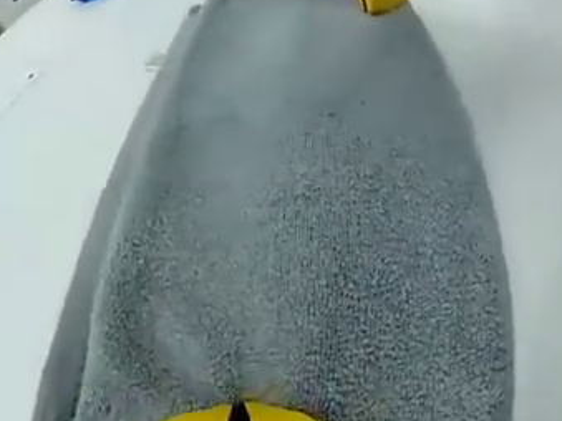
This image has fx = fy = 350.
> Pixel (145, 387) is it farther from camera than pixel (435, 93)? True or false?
false
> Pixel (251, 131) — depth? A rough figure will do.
Estimated at 17 centimetres.
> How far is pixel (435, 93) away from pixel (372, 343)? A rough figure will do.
That's roughly 13 centimetres.
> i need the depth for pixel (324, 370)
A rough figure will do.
Pixel (324, 370) sits about 11 centimetres away.
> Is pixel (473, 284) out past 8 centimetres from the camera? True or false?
true
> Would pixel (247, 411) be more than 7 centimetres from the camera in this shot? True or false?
true
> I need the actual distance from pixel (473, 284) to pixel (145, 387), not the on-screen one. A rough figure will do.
It comes to 13 centimetres.
